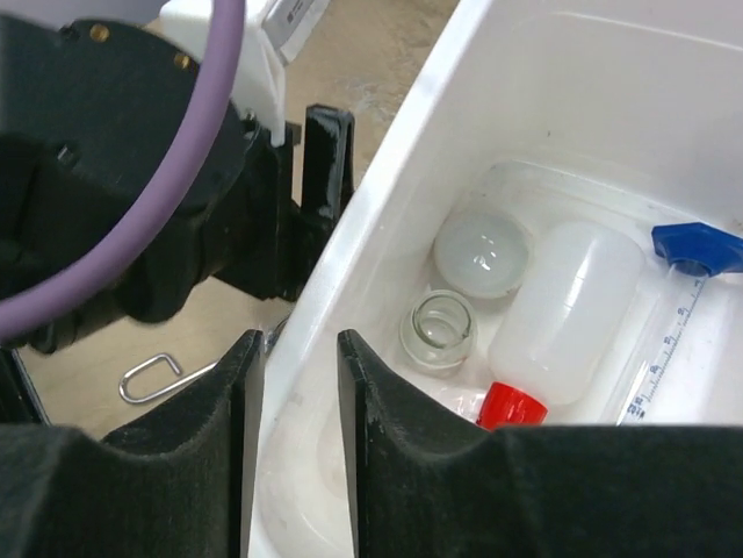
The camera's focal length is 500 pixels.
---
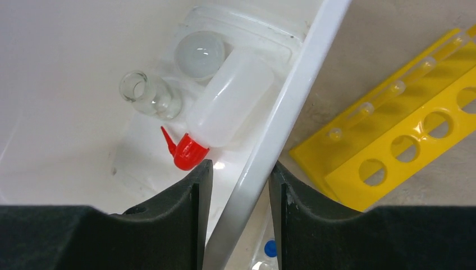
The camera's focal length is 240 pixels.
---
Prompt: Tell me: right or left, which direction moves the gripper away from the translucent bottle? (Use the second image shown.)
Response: right

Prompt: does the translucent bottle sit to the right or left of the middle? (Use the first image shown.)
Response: right

